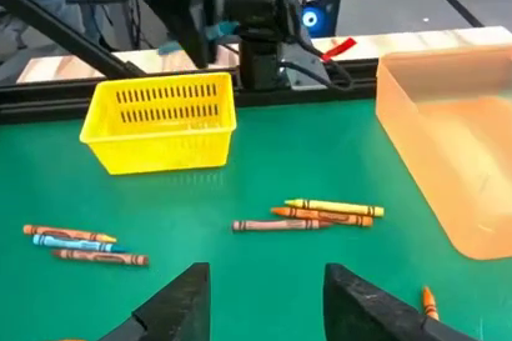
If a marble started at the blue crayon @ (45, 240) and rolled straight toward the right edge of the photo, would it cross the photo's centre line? Yes.
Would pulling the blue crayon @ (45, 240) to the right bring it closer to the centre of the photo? Yes.
